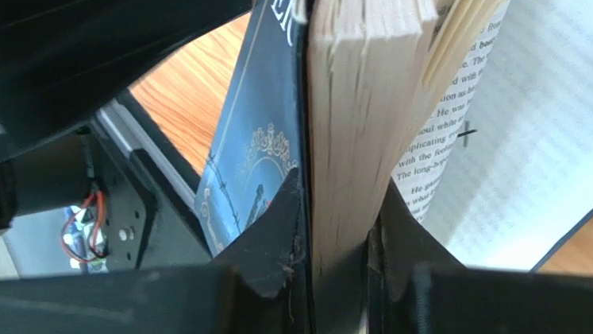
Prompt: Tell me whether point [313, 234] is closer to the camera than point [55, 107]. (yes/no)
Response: Yes

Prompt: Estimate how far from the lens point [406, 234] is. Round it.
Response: Around 10 centimetres

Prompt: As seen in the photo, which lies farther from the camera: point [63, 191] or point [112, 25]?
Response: Point [63, 191]

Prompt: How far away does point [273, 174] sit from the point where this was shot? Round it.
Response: Around 21 centimetres

